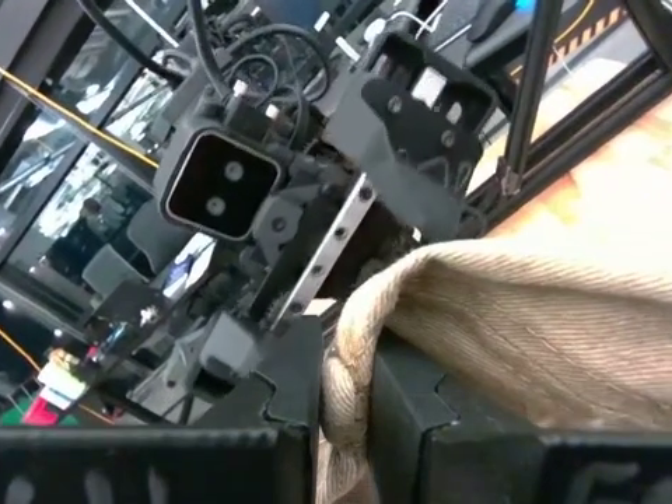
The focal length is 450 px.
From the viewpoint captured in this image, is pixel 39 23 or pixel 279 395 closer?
pixel 279 395

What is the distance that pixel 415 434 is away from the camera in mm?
62

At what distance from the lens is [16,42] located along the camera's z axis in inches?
99.52

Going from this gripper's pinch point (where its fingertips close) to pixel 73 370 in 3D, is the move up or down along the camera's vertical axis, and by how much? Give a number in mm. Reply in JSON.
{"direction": "down", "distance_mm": 556}

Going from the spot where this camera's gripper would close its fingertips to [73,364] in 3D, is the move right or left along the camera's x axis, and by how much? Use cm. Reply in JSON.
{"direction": "left", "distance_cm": 129.5}

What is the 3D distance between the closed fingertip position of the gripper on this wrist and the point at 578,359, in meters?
0.066

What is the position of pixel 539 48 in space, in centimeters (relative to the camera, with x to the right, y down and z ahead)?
(22.0, -22.1, 51.0)

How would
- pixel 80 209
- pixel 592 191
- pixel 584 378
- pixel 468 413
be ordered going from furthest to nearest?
pixel 80 209 > pixel 592 191 > pixel 584 378 > pixel 468 413

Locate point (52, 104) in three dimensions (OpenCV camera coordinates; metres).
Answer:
(-1.808, -0.944, 2.733)

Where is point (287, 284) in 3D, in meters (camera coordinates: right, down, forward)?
(-0.024, 0.016, 0.217)

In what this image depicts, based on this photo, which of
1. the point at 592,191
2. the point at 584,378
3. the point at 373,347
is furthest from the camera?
the point at 592,191

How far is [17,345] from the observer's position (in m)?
3.180

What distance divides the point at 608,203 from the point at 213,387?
1.520 ft

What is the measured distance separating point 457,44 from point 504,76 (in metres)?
0.163

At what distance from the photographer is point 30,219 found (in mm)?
3008

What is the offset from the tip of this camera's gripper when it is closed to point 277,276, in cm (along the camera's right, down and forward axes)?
(-2.9, -0.8, 10.5)

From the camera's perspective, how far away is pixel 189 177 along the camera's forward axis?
0.672 feet

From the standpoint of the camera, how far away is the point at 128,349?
2.305 metres

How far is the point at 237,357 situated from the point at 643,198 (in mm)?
458

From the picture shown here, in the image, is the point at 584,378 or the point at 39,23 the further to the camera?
the point at 39,23

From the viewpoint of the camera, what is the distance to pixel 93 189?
9.973ft

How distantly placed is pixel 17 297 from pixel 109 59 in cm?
181.1

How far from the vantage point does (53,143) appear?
286.7cm

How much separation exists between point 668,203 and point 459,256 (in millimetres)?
449

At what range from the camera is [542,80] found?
20.53 inches

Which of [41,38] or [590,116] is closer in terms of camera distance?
[590,116]

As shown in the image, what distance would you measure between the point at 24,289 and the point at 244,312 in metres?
3.682
